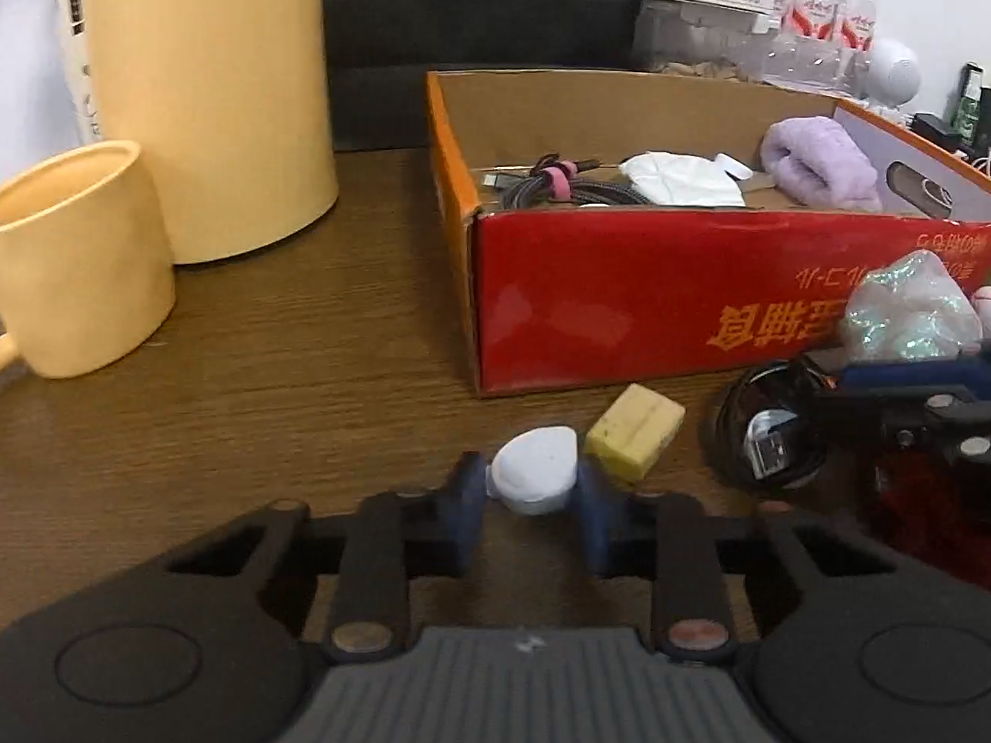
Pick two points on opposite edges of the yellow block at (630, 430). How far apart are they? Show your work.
True size ≈ 2.3 cm
Edges: (605, 411), (661, 454)
Apparent size = √((661 − 605)² + (454 − 411)²) = 71 px
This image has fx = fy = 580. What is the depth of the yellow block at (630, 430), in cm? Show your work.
Distance from the camera = focal length × true size ÷ apparent size = 580 × 2.3 ÷ 71 = 18.8 cm
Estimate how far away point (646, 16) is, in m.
0.392
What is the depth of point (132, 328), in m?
0.207
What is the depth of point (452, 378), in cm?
21.0
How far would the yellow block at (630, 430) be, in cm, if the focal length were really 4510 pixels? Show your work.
Distance from the camera = focal length × true size ÷ apparent size = 4510 × 2.3 ÷ 71 = 146.1 cm
